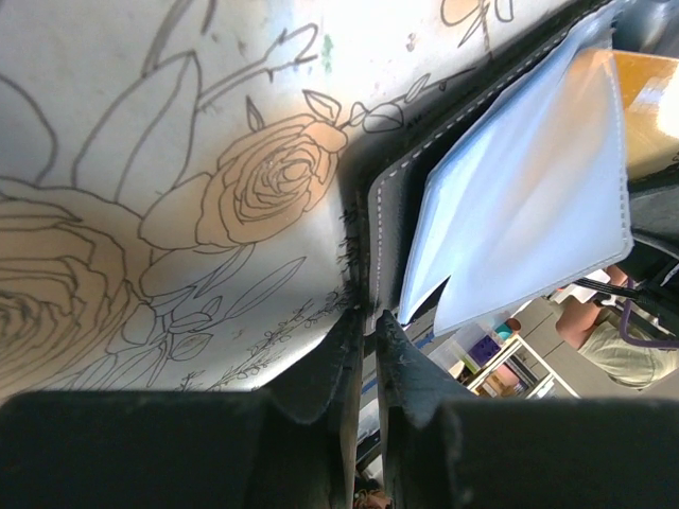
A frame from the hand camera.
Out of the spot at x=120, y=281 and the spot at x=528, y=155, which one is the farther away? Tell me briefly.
The spot at x=528, y=155, by depth.
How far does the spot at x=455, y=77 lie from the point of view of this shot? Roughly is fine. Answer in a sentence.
The spot at x=455, y=77 sits about 0.08 m away.
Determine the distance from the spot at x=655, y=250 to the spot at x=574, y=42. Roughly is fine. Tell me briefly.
Estimated: 0.30 m.
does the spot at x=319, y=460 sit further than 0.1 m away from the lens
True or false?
false
